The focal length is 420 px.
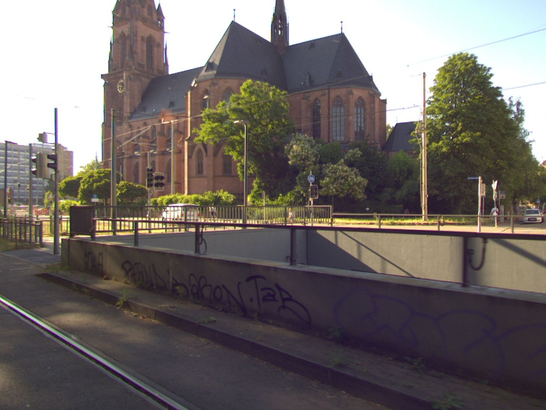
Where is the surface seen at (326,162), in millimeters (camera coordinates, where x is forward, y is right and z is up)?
(44628, 5865, 4506)

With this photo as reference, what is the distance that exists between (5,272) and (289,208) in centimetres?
3549

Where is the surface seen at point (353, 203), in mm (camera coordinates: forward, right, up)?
(41992, 8261, 172)

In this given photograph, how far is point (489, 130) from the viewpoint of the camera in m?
36.9

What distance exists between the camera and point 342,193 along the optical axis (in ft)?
135

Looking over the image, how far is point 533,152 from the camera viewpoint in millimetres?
47659

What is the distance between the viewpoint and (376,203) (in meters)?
48.8

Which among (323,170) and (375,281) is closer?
(375,281)

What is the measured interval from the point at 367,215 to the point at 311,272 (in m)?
31.9

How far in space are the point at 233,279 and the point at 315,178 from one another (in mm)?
31421

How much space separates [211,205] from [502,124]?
3380cm

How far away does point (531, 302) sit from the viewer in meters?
9.48

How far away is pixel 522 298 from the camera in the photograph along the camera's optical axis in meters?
9.65

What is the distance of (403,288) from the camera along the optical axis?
12.0 m

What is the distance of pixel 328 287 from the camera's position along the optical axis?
14.2 m

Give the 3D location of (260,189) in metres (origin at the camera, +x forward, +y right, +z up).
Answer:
(52.13, -1.41, 1.89)

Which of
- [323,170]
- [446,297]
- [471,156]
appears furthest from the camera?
[323,170]

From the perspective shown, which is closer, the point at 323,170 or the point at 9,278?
the point at 9,278

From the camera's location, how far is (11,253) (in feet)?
62.1

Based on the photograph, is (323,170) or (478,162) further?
(323,170)

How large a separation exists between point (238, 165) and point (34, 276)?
42383mm

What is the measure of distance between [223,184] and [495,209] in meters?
38.4

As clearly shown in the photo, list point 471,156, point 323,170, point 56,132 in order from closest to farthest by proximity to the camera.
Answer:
point 56,132 < point 471,156 < point 323,170
